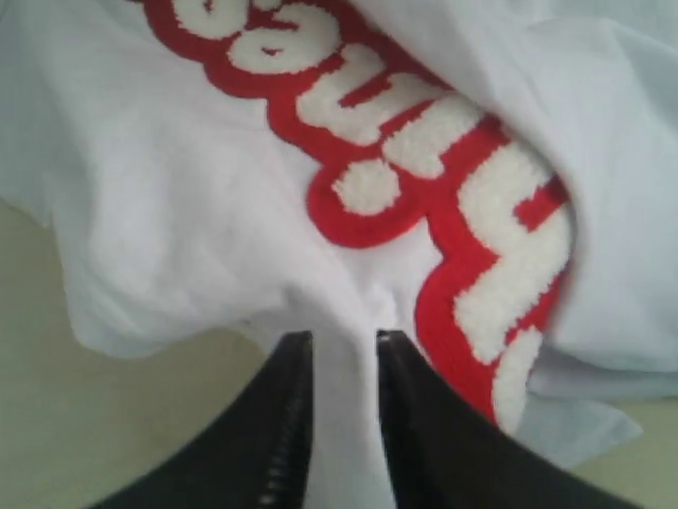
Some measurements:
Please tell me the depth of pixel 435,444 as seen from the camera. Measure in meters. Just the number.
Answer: 0.07
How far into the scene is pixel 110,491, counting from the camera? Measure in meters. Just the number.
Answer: 0.35
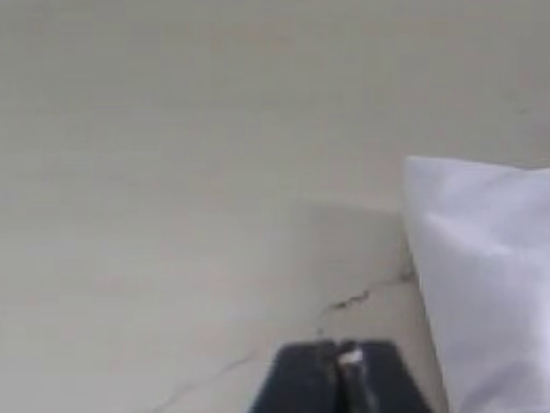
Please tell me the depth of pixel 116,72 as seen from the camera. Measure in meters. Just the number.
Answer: 0.54
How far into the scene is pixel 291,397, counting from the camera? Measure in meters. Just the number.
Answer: 0.10
